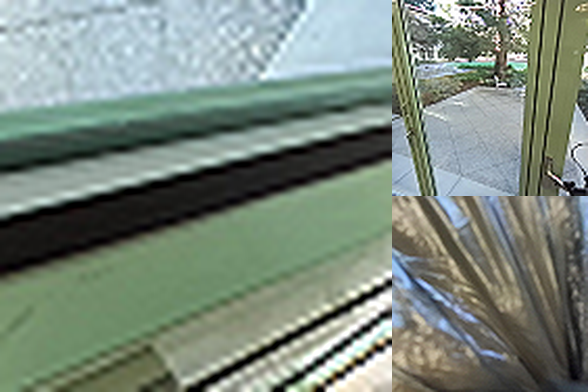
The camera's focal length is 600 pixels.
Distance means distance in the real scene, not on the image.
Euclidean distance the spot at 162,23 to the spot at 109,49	0.21 metres
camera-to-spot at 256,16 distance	1.25 metres
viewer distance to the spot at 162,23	1.41 metres
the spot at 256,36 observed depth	1.26 metres
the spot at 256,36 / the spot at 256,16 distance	0.04 metres
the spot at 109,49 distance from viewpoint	1.56 metres
